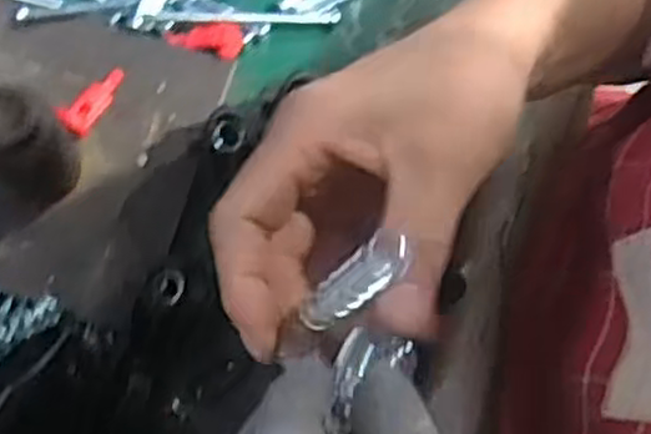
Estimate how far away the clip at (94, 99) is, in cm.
43.6
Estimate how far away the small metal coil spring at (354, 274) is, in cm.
26.5
